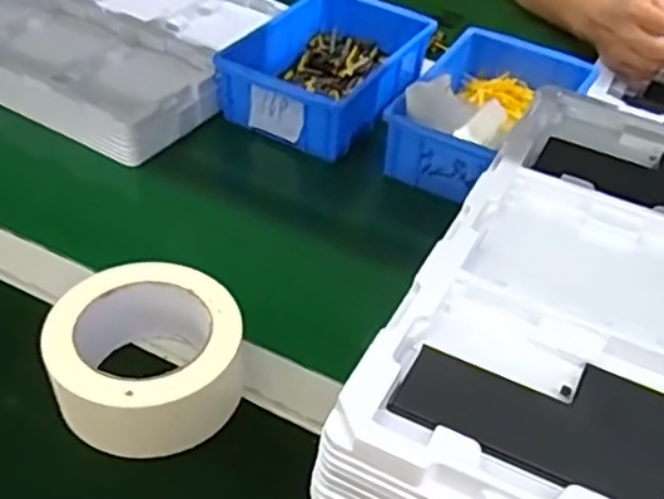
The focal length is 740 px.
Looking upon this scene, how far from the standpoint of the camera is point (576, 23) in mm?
838

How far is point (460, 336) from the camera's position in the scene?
31.7cm

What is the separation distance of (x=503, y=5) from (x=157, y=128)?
0.519 metres

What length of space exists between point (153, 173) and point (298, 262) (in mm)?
154

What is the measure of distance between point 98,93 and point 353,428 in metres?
0.482

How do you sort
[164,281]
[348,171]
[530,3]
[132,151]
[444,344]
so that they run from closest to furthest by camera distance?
[444,344], [164,281], [132,151], [348,171], [530,3]

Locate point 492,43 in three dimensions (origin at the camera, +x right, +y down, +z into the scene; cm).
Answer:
(15.1, -18.9, 72.0)

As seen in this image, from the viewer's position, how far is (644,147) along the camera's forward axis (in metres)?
0.451

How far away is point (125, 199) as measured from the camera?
0.657m

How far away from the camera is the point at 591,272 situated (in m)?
0.369

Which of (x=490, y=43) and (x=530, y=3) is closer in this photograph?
(x=490, y=43)

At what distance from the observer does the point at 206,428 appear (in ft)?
1.429

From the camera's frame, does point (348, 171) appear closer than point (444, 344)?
No

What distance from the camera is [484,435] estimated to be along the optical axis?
0.273 metres

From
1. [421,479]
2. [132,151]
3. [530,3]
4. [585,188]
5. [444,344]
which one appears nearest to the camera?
[421,479]

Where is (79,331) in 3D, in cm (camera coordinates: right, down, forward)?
(-14.8, 4.9, 43.5)

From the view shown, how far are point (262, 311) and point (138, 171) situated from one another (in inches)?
6.76

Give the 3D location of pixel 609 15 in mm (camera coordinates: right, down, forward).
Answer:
(282, -233, 784)

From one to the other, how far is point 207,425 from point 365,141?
33.6 centimetres

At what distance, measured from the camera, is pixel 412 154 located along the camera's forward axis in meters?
0.624

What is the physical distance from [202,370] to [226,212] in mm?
299

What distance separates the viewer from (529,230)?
383 millimetres

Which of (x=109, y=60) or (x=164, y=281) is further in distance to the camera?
(x=109, y=60)
